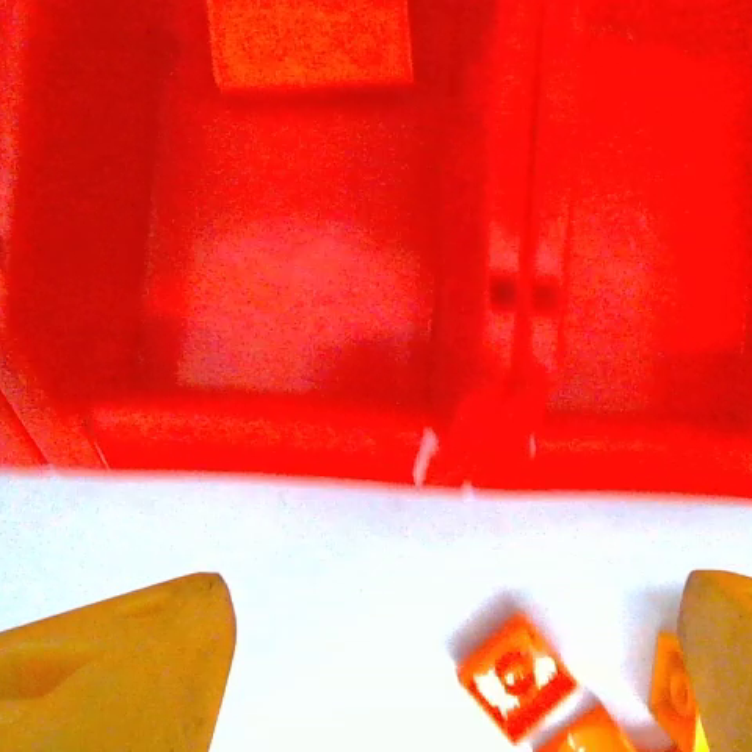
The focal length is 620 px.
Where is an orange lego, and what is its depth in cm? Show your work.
Location: (516, 677)
Opposite edges: (486, 642), (547, 712)
Size in pixels = √((547 − 486)² + (712 − 642)²) = 93 px
Real size ≈ 3.3 cm
Depth = focal length × real size ÷ size in pixels = 620 × 3.3 ÷ 93 = 22.0 cm
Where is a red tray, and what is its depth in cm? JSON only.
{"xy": [495, 243], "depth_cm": 14.4}
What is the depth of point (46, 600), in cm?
20.4
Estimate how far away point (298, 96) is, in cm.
20.9
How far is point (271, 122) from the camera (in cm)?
20.8
